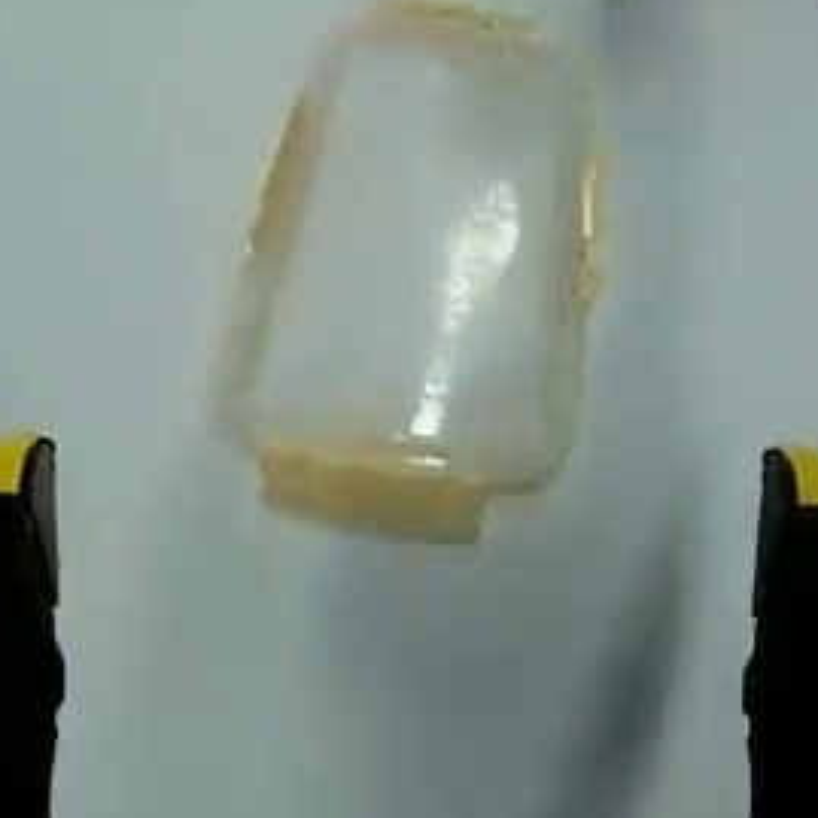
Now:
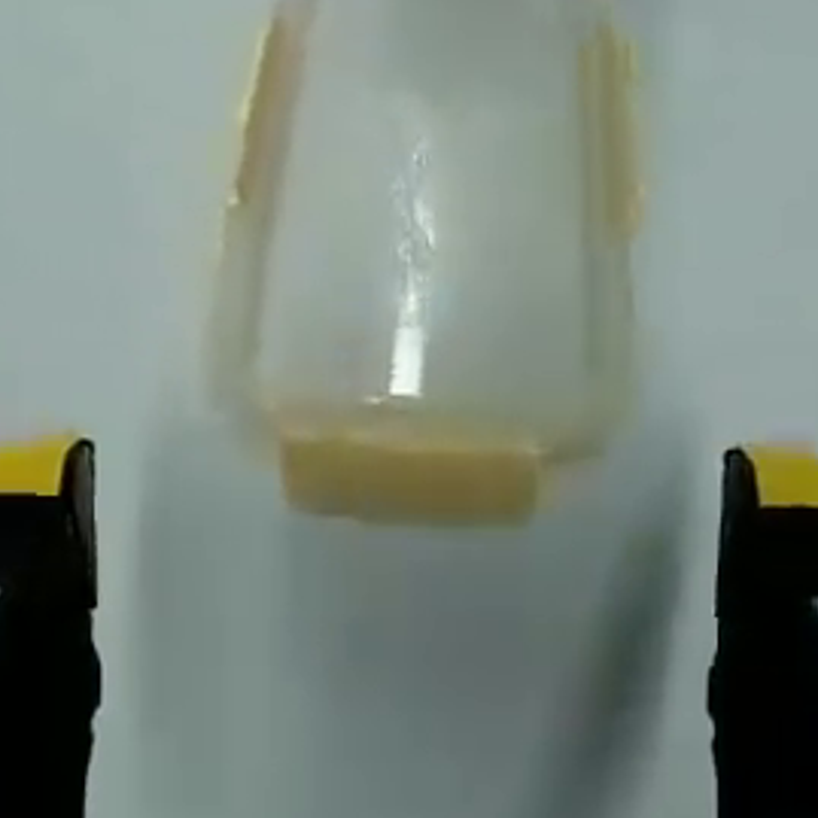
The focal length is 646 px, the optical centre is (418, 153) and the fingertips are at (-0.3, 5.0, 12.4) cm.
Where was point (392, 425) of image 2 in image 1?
[359, 456]
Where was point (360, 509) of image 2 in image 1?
[331, 530]
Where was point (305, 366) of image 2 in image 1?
[294, 401]
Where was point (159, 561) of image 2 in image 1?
[161, 569]
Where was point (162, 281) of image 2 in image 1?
[181, 318]
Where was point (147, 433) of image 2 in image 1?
[159, 453]
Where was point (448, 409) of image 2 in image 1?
[411, 444]
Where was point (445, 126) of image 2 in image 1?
[442, 203]
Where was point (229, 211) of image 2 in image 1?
[246, 260]
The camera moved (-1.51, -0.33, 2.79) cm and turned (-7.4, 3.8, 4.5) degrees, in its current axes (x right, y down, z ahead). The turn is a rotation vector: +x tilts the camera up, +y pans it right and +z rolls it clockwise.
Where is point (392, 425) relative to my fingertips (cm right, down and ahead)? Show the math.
In image 1: (359, 456)
Lens distortion: too large to triangulate
Depth ≈ 15.6 cm
Right of the camera ≈ -0.7 cm
Down from the camera ≈ 7.0 cm
Offset = (right, down, depth) - fingertips = (-0.7, 7.0, 15.6) - (-0.3, 5.0, 12.4) = (-0.4, 2.0, 3.2) cm
Between the fingers? no
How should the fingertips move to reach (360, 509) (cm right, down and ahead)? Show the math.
In image 1: (331, 530)
Lens distortion: too large to triangulate
Depth ≈ 14.6 cm
Right of the camera ≈ -1.5 cm
Down from the camera ≈ 9.1 cm
Offset = (right, down, depth) - fingertips = (-1.5, 9.1, 14.6) - (-0.3, 5.0, 12.4) = (-1.2, 4.1, 2.2) cm
Between the fingers? no
